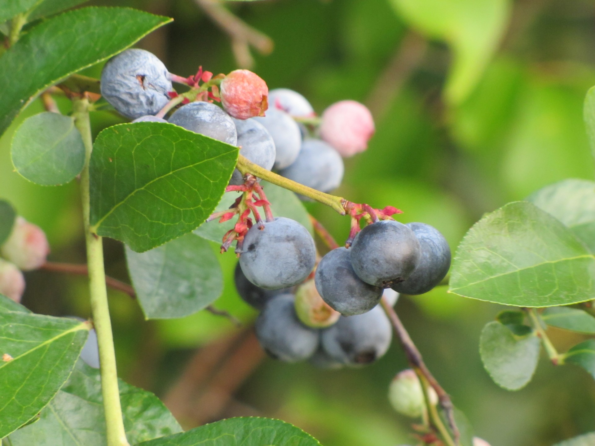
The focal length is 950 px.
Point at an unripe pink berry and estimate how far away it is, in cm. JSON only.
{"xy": [347, 126], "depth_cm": 22.7}
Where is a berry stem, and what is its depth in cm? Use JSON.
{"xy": [290, 184], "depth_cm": 15.1}
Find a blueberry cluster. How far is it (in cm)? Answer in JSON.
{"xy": [383, 265], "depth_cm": 15.2}
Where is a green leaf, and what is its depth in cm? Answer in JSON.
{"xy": [155, 182], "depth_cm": 16.1}
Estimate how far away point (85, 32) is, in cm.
17.8
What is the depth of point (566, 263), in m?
0.179
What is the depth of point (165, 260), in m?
0.209
